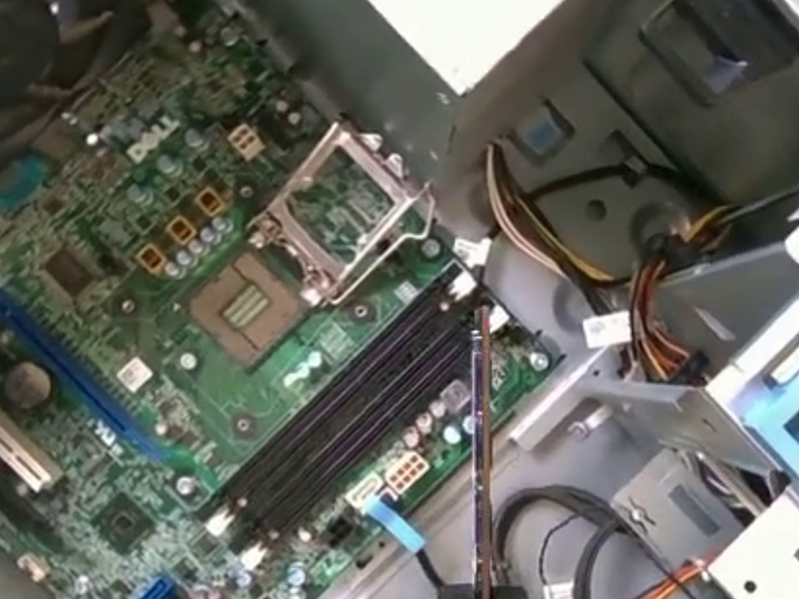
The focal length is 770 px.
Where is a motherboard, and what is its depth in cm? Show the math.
Location: (179, 368)
Edge pixels: (0, 545), (402, 175)
Size in the image = sqrt((402 - 0)**2 + (545 - 175)**2) = 546 px
True size ~ 25.0 cm
Distance from the camera = focal length * true size / size in the image = 770 * 25.0 / 546 = 35.3 cm
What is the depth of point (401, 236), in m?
0.34
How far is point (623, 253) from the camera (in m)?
0.37
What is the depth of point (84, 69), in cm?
29.0
